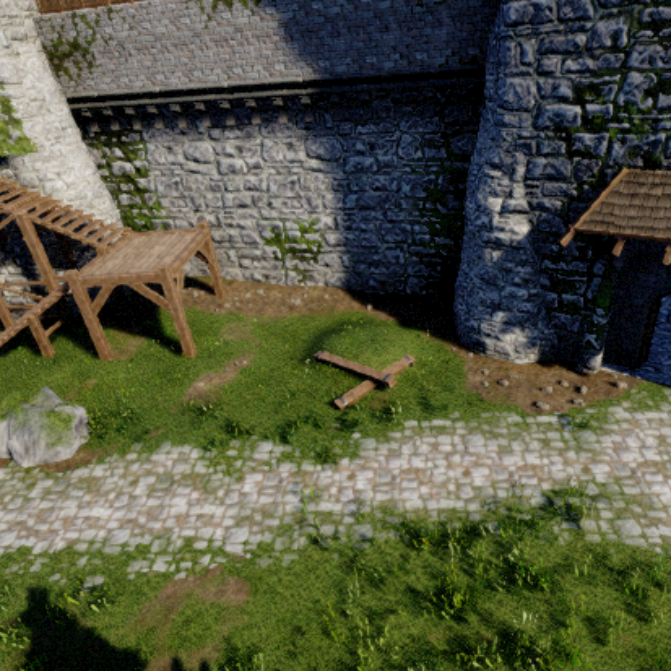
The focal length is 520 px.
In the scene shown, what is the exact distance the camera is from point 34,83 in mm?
18288

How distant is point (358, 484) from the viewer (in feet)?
40.6

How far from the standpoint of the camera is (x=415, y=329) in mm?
18085

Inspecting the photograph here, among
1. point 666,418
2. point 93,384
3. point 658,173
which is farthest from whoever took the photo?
point 93,384

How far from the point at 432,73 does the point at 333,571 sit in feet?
44.3

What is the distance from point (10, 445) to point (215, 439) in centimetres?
559

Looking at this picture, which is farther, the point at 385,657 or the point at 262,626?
the point at 262,626

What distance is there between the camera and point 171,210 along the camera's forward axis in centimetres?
2155

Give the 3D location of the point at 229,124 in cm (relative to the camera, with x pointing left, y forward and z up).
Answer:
(362, 1849, 733)

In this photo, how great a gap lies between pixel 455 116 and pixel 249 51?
678 cm

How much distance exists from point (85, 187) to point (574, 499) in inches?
754

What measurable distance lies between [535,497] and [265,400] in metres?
7.96

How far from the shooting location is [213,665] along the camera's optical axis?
9.21 m

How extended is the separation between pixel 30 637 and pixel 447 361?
12.1 m

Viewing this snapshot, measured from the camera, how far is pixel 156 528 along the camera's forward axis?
12.0 metres

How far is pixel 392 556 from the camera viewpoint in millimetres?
10589

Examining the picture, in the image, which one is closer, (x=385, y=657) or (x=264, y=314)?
(x=385, y=657)

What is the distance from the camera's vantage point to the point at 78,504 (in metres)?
13.0

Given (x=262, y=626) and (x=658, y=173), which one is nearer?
(x=262, y=626)

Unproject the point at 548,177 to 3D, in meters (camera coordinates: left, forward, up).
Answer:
(-5.57, 13.34, 4.09)

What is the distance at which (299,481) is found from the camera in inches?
501

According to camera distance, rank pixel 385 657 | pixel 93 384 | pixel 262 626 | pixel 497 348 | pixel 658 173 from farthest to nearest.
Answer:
1. pixel 93 384
2. pixel 497 348
3. pixel 658 173
4. pixel 262 626
5. pixel 385 657

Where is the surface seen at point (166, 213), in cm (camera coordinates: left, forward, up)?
(683, 2173, 494)
